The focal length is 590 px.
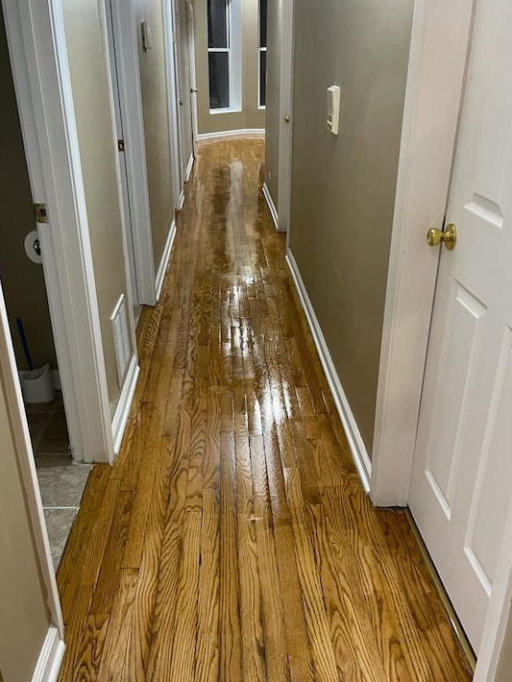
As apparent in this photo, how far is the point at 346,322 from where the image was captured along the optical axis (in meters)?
2.35

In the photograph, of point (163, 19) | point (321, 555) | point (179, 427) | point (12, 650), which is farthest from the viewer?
point (163, 19)

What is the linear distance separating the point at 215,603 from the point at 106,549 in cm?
39

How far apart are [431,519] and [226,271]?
285 centimetres

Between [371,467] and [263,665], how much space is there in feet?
2.47

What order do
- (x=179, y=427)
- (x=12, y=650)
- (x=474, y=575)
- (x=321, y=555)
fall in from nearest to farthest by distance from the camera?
(x=12, y=650)
(x=474, y=575)
(x=321, y=555)
(x=179, y=427)

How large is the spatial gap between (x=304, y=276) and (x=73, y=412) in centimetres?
187

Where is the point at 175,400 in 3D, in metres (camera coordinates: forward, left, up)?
(2.58, 0.35, -0.26)

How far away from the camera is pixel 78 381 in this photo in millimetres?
2010

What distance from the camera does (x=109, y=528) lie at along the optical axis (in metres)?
1.85

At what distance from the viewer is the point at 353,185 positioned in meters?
2.16

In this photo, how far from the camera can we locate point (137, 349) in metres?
3.01

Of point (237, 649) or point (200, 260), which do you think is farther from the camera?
point (200, 260)

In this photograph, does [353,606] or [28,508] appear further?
[353,606]

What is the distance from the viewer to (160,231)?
4095 millimetres

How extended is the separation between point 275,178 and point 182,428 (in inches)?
141

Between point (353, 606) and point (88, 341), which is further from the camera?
point (88, 341)

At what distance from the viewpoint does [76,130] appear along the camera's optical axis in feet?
5.85

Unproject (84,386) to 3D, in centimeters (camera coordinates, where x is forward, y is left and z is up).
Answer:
(201, 58, -16)

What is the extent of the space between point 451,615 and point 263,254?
3439 millimetres

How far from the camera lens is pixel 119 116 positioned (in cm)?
301

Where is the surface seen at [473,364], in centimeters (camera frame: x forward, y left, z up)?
(140, -51, -6)

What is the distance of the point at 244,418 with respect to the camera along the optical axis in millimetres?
2449
